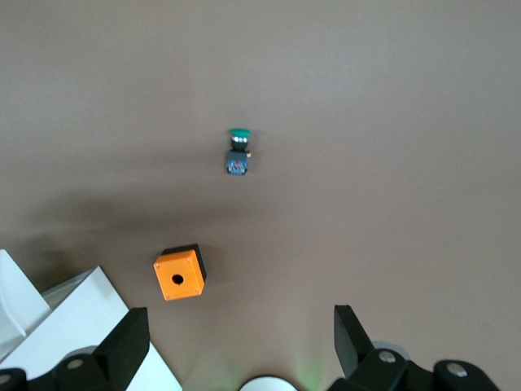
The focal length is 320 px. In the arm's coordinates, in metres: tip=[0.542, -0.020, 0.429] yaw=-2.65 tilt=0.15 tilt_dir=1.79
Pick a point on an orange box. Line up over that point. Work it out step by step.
Orange box: at (180, 266)
Where the gripper would land: (263, 167)
Error right in the image ≈ -0.152 m
Error up in the image ≈ -0.172 m
Image right, in the arm's axes = (cos(yaw), sin(yaw)) = (cos(-2.65), sin(-2.65)) = (-0.882, -0.472)
Image up, in the arm's axes = (-sin(yaw), cos(yaw)) = (0.472, -0.882)
Move = error right * image right + error up * image up = -0.152 * (-0.882, -0.472) + (-0.172) * (0.472, -0.882) = (0.053, 0.223) m
New position = tip + move = (0.542, -0.020) + (0.053, 0.223) = (0.595, 0.203) m
Length of the move = sqrt(0.053^2 + 0.223^2) = 0.229 m
Lined up already (within 0.02 m)? 0.229 >= 0.02, so no
